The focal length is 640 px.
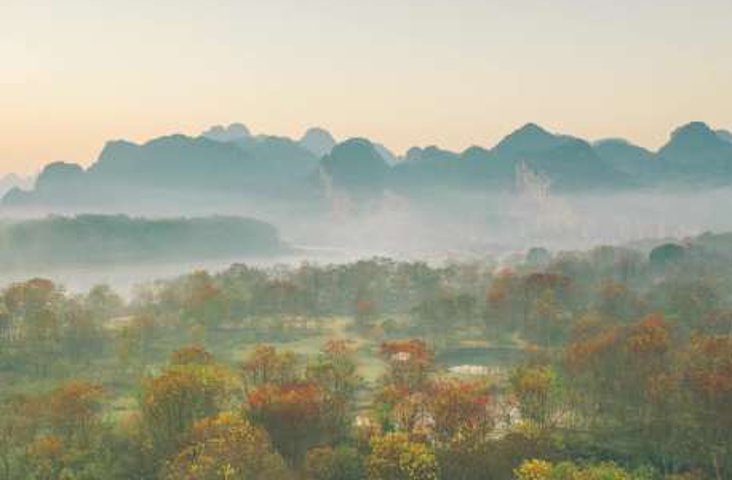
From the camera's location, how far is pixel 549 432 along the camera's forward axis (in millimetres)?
56451

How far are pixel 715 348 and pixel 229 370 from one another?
44.8 metres

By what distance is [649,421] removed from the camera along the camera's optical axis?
5673 cm

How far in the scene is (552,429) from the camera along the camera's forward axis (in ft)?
201

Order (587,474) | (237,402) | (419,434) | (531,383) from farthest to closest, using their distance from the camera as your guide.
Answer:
(237,402) → (531,383) → (419,434) → (587,474)

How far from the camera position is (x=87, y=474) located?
1808 inches

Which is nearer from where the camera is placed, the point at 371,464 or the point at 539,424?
the point at 371,464

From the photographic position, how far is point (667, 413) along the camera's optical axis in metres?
54.8

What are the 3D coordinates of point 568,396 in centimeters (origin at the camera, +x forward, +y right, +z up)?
(6606, 2044, -1584)

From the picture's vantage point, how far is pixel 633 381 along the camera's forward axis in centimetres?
6081

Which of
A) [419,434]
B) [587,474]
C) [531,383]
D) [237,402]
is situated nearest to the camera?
[587,474]

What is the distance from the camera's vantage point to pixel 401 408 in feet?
174

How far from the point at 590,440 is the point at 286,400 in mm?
30389

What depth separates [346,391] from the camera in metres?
65.6

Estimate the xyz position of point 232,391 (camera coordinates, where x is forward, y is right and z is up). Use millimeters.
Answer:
(65543, -13778, -15561)

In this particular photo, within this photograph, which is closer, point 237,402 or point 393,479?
point 393,479

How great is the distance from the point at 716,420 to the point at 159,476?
139 feet

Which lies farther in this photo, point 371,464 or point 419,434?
point 419,434

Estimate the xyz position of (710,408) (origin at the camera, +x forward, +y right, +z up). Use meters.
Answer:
(50.19, 26.26, -12.90)

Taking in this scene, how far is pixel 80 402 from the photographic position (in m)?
53.1

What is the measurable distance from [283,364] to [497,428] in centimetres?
2291

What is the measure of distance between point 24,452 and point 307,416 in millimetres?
24777

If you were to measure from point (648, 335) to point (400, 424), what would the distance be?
1025 inches
